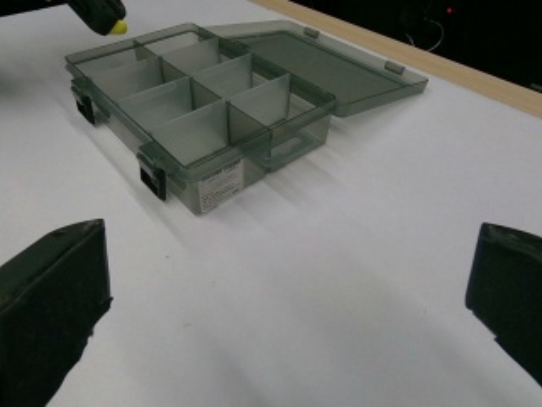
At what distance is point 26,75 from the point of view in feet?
1.213

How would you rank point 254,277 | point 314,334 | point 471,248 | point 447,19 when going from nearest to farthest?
point 314,334 → point 254,277 → point 471,248 → point 447,19

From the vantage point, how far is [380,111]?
1.106 ft

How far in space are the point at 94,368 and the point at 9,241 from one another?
10.9 cm

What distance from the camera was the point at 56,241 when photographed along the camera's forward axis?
0.076 m

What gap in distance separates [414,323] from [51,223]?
0.226 metres

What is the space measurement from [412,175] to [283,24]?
11.46 inches

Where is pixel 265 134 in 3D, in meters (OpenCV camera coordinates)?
(-0.004, -0.044, 0.237)

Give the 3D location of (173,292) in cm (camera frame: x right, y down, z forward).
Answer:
(-5.4, 4.9, 20.1)

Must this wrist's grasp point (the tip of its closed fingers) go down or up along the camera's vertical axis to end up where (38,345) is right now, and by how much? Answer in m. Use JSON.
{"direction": "down", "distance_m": 0.019}

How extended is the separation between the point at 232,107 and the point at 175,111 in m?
0.061

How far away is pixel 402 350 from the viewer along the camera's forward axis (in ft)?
0.605

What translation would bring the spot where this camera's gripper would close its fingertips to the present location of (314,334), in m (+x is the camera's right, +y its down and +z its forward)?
(0.019, 0.060, 0.075)

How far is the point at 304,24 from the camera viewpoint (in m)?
0.490

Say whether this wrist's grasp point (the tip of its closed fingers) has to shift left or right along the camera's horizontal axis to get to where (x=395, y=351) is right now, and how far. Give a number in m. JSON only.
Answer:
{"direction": "right", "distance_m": 0.059}

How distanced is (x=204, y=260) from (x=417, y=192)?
156mm

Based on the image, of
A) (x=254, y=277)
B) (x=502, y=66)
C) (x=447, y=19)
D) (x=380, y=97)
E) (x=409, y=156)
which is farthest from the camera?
(x=447, y=19)

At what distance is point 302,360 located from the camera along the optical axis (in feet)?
0.585

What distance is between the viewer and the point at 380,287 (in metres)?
0.209

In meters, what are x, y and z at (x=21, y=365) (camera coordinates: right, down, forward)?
(-0.042, 0.027, 0.059)

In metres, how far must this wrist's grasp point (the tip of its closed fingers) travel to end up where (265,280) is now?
0.103

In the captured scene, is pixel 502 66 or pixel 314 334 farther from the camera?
pixel 502 66

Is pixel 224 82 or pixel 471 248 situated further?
pixel 224 82

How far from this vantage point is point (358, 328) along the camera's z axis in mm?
191

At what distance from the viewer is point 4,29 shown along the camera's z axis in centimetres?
45.5

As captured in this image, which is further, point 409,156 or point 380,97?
point 380,97

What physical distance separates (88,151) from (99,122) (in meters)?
0.040
